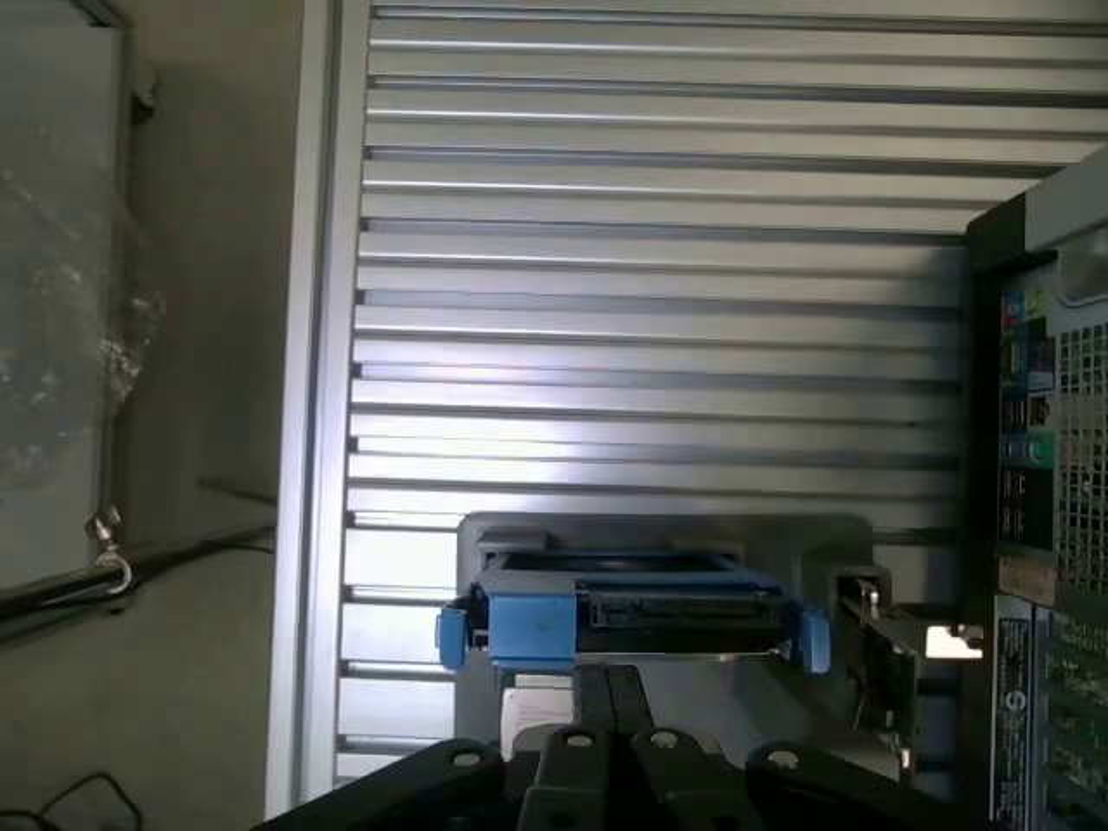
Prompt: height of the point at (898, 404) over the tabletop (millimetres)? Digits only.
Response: 0

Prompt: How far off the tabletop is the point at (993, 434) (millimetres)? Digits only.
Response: 15

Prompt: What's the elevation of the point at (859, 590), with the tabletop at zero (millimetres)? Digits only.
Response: 44

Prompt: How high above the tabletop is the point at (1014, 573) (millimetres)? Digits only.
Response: 28

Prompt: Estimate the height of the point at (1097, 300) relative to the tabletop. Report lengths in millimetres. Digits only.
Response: 76

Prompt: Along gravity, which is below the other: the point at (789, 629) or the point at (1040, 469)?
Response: point at (1040, 469)

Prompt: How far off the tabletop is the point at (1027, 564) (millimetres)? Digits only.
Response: 35

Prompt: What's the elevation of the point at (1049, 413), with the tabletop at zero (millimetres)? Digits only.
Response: 48

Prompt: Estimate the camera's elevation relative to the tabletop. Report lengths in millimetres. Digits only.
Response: 362

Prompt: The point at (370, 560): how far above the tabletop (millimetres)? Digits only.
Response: 0

